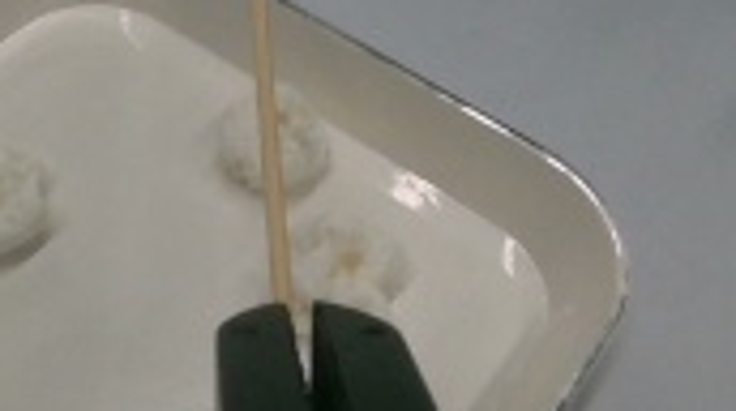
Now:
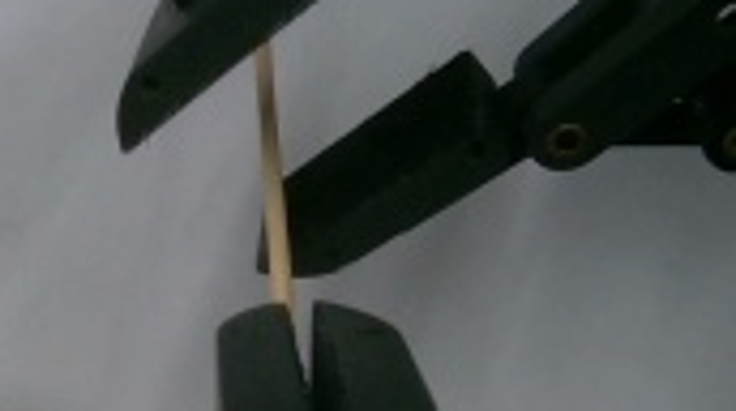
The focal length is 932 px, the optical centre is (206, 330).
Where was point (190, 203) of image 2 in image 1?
[619, 54]
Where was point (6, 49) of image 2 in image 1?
out of view
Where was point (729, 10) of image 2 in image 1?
out of view
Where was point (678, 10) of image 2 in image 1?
out of view
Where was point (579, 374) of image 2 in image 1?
out of view
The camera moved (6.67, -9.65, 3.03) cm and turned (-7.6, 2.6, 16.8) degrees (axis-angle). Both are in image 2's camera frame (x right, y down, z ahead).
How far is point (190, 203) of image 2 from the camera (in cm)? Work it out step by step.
In image 1: (619, 54)
Lens distortion: small
With the camera's turn undone = (619, 54) rotated by (7.6, -2.6, -16.8) degrees = (473, -188)
Parallax in y = -188 - 203 = -391 px
Pixels from centre = -188 - 330 = -518 px
Depth = (focal length * move down - pixels from centre * move ahead) / parallax = (932 * (-9.65) - (-518) * 3.03) / (-391) = (-8993.8 - (-1569.54)) / (-391) = -7424.26 / (-391) = 19.0 cm
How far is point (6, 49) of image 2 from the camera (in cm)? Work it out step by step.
In image 1: out of view, so can't triangulate
Depth ~ 20.8 cm
